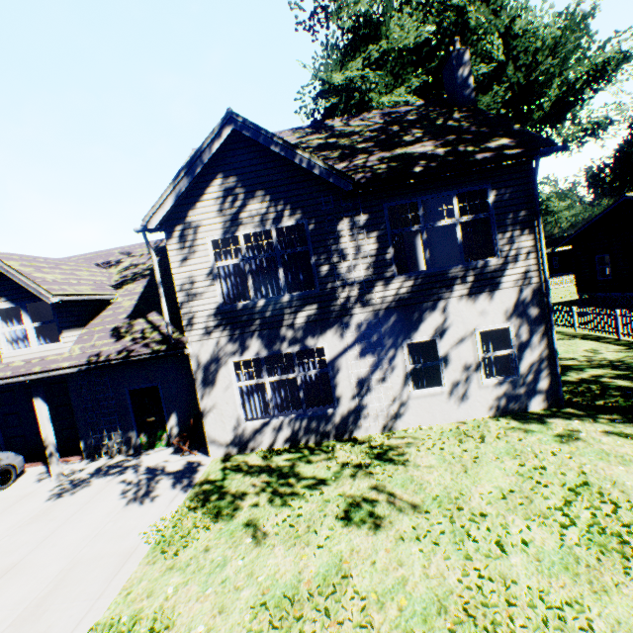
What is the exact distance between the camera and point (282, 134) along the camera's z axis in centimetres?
1323

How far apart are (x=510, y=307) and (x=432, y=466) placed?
4808 millimetres

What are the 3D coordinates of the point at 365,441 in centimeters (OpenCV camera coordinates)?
(135, 345, 873)

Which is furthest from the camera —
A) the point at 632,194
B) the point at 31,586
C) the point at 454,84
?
the point at 632,194

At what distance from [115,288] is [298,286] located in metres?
7.38

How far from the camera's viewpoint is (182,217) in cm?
891

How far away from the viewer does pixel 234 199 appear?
8.81 meters

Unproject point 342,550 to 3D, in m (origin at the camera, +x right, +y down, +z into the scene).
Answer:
(0.44, 3.89, 5.26)

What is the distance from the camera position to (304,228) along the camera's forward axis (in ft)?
29.7

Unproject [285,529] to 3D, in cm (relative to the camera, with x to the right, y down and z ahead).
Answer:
(-59, 402, 597)

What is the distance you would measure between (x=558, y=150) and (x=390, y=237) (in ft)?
15.1

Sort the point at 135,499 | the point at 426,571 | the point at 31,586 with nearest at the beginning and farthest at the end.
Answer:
the point at 426,571 < the point at 31,586 < the point at 135,499

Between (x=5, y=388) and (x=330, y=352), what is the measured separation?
13.0 meters

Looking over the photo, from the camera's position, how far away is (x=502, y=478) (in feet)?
20.8

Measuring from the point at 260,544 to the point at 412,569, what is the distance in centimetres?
266

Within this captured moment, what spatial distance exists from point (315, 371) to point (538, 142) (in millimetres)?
8521

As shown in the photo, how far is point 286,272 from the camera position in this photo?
9305mm

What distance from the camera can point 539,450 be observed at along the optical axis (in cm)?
702

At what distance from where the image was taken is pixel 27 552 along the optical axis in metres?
6.60

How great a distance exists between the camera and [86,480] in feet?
30.9

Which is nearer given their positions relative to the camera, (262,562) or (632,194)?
(262,562)

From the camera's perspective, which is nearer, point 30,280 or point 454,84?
point 30,280

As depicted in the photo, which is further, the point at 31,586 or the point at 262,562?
the point at 31,586
